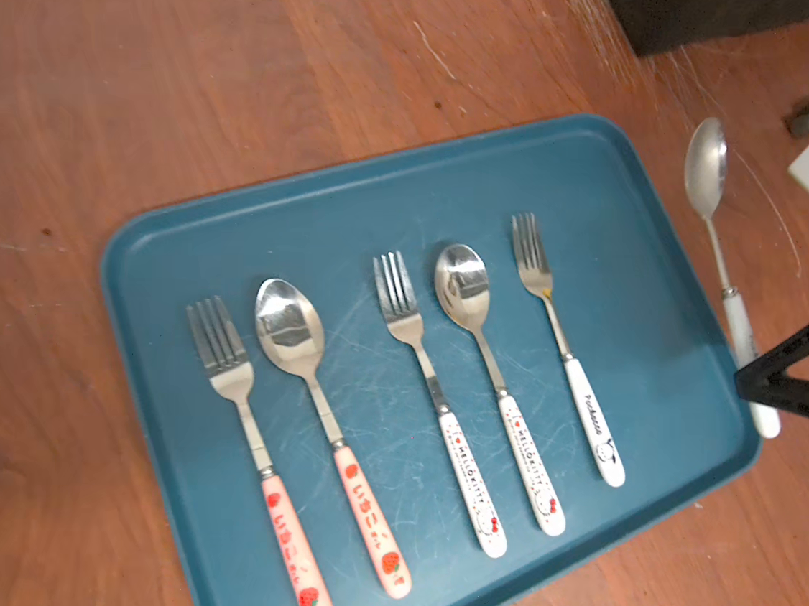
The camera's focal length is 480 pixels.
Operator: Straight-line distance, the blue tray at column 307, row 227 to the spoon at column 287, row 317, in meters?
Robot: The vector from the blue tray at column 307, row 227 to the spoon at column 287, row 317 has a length of 0.066 meters.
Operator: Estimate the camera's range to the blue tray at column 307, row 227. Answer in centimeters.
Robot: The camera is separated from the blue tray at column 307, row 227 by 30.7 centimeters.
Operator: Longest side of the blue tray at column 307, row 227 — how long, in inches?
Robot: The real-world length of the blue tray at column 307, row 227 comes to approximately 15.1 inches.
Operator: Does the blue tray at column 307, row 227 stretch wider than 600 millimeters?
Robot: nope
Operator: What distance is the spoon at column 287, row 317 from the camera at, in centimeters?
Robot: Seen from the camera, the spoon at column 287, row 317 lies at a depth of 27.4 centimeters.
